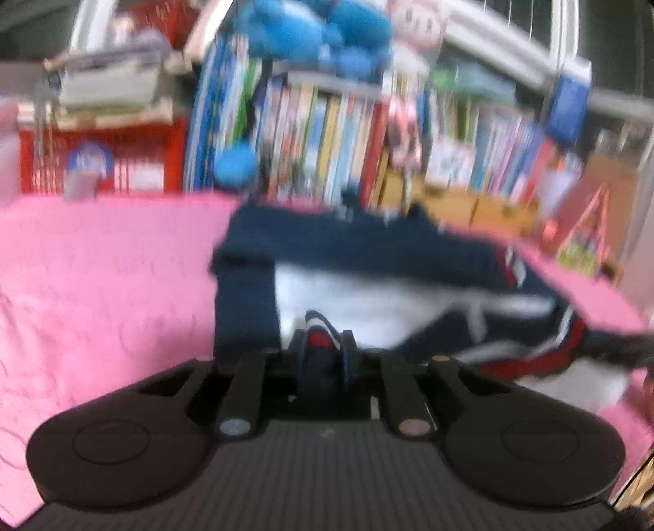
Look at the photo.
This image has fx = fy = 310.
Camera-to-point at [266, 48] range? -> Around 42.0 cm.
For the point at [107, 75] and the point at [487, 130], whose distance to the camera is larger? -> It's the point at [487, 130].
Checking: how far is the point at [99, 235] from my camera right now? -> Maybe 29.9 cm.
